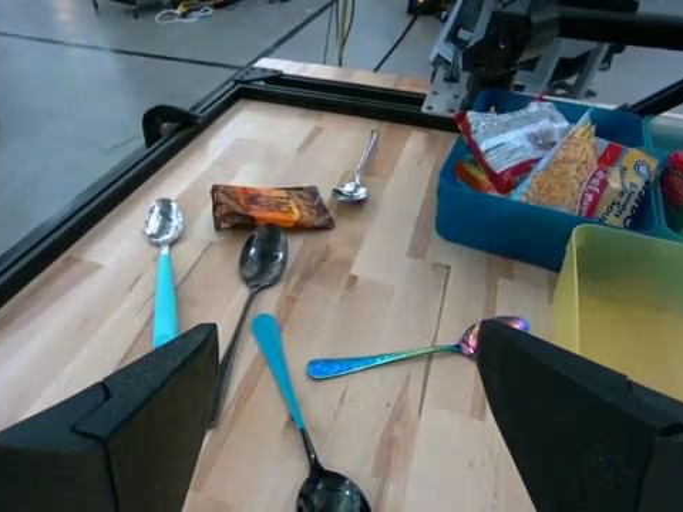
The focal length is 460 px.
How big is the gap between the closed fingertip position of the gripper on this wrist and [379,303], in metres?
0.30

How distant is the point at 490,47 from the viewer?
0.57m

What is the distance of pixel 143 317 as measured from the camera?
1.240 ft

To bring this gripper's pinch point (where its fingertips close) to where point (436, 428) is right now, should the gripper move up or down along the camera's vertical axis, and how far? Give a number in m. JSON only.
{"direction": "down", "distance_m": 0.099}

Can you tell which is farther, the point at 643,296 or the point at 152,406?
the point at 643,296

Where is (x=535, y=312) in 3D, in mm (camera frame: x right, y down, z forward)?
(167, 49, 411)

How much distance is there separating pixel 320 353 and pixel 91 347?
0.18 m

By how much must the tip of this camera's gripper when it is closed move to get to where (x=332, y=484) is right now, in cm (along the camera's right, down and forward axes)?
(-0.8, 11.6, 16.3)

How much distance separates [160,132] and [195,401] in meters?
0.60

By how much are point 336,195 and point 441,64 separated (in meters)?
0.34

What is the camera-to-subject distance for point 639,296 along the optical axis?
0.42m

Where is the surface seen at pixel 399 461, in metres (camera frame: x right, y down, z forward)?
(0.037, 0.134, 0.302)

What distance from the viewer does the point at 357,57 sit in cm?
333.4

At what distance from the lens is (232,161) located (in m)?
0.57

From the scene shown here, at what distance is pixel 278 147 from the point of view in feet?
2.00

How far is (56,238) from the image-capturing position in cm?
42.5

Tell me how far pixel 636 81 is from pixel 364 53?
1.77 metres

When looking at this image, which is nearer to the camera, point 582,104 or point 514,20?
point 514,20

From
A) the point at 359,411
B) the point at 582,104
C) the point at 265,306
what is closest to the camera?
the point at 359,411

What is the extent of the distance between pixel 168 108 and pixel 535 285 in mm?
491

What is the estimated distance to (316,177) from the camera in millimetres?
558

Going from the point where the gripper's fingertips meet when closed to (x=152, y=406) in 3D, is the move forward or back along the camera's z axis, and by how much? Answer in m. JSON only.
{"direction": "back", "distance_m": 0.040}

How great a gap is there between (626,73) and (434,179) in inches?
92.84

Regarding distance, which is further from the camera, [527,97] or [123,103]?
[123,103]

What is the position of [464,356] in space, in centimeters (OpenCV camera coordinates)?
(9.6, 7.9, 37.0)

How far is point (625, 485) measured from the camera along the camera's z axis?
0.07 meters

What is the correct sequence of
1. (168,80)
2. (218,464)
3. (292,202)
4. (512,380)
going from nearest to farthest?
(512,380) < (218,464) < (292,202) < (168,80)
